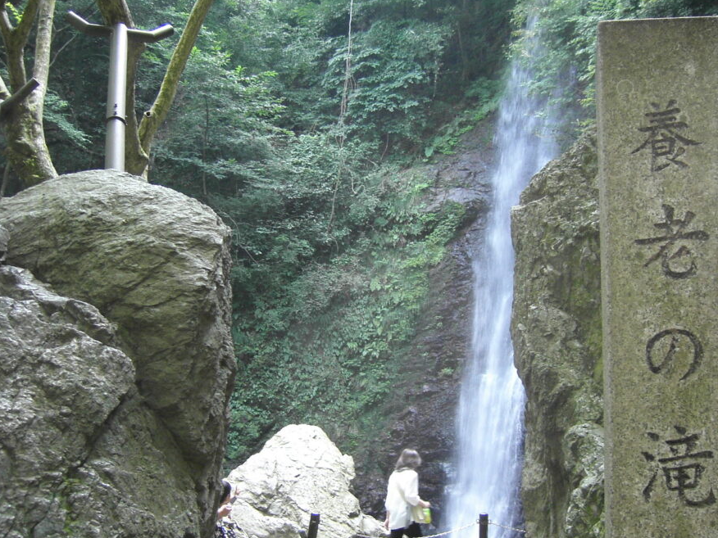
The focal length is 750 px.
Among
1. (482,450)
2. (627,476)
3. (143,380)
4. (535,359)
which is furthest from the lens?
(482,450)

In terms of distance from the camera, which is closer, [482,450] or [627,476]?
[627,476]

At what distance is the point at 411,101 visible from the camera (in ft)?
64.1

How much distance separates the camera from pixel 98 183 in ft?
16.9

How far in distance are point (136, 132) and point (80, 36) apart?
32.0ft

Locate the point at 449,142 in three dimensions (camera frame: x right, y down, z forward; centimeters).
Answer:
(232, -323, 1918)

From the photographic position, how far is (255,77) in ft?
55.1

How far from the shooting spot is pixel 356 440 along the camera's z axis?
50.9 feet

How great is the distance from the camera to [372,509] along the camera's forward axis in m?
14.6

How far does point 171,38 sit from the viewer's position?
1736 cm

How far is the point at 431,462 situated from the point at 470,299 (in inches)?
148

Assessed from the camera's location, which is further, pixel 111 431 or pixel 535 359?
pixel 535 359

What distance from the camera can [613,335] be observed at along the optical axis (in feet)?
12.9

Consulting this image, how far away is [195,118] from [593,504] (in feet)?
44.4

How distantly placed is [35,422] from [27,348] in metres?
0.42

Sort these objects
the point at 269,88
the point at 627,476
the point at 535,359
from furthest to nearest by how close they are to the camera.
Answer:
the point at 269,88
the point at 535,359
the point at 627,476

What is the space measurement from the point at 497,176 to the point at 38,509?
15.6 meters

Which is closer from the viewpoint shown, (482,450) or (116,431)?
(116,431)

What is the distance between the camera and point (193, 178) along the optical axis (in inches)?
685

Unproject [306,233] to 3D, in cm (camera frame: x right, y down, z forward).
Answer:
(-127, -86, 1830)

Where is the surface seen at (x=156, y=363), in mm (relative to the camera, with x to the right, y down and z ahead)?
(-1257, 585, 4670)

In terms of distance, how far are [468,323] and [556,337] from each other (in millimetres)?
9995

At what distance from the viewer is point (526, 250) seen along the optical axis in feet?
23.1
